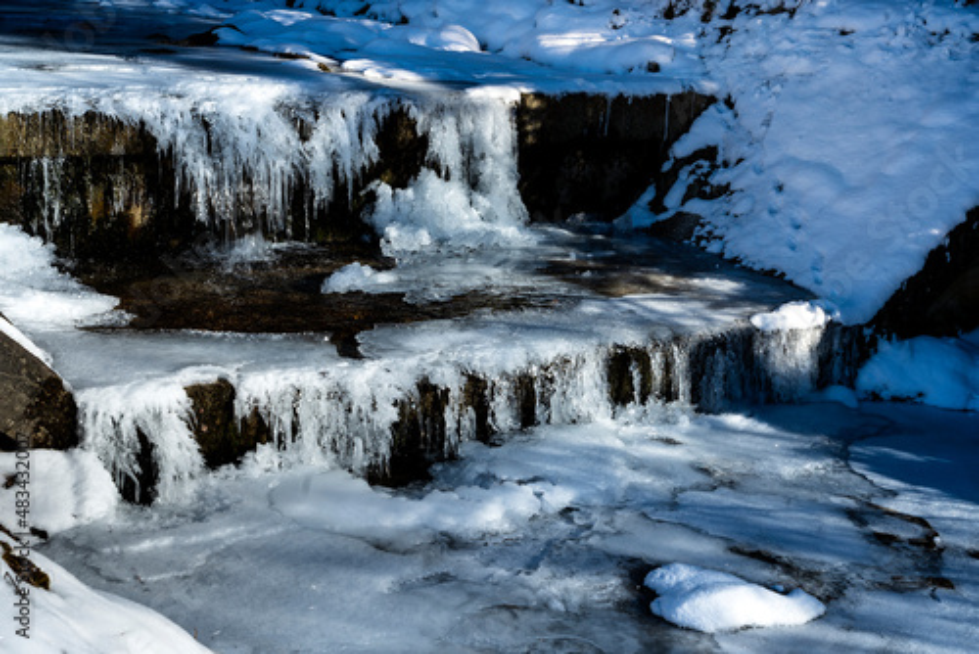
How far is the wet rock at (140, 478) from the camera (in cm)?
382.4
